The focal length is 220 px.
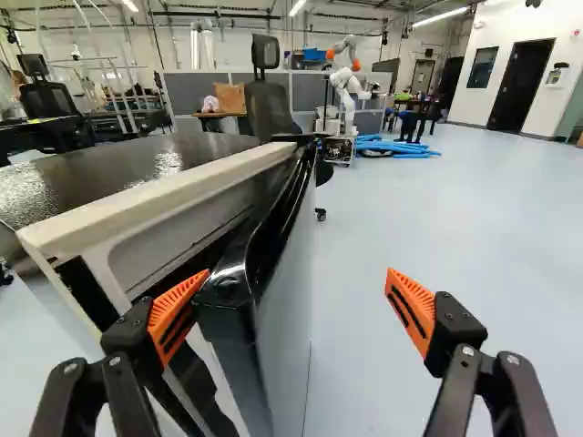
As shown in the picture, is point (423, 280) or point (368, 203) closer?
point (423, 280)

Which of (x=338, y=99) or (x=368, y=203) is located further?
(x=338, y=99)

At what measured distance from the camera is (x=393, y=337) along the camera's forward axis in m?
0.906

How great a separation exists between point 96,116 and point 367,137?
5.129m

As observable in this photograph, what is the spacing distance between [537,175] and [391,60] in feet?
19.919

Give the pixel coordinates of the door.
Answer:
(287,314)

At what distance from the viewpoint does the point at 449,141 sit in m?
4.594

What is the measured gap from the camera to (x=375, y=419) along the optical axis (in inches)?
26.30

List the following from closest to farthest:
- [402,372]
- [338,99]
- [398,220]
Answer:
[402,372] → [398,220] → [338,99]

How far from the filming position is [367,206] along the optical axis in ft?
6.534

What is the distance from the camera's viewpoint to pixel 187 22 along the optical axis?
5.530 meters

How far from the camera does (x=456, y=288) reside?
1.143m

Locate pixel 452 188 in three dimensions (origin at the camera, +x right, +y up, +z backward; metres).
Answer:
(1.671, 0.430, -2.372)

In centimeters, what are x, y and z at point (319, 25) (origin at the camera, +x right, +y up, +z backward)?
(58.1, 607.0, -645.6)

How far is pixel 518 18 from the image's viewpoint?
182.81 inches

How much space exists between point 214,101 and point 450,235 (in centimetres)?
296.9

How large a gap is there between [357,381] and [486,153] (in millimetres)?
4539

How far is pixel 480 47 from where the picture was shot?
5.569 m
